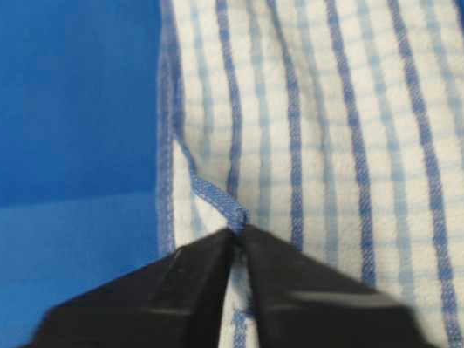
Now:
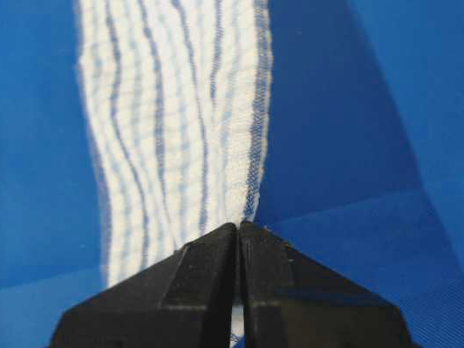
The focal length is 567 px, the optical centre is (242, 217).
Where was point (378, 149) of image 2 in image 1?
out of view
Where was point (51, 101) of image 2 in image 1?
out of view
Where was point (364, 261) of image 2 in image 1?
out of view
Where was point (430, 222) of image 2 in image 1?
out of view
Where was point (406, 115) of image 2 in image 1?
out of view
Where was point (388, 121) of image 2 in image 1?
out of view
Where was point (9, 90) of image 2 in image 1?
out of view
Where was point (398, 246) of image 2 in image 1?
out of view
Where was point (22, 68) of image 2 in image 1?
out of view
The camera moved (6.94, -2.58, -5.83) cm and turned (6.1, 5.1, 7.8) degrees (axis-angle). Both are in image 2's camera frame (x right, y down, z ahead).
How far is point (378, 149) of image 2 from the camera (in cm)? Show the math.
Match in image 1: out of view, so can't triangulate
Estimated depth ≈ 28.7 cm
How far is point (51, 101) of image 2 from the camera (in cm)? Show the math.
Match in image 1: out of view, so can't triangulate
Estimated depth ≈ 32.5 cm
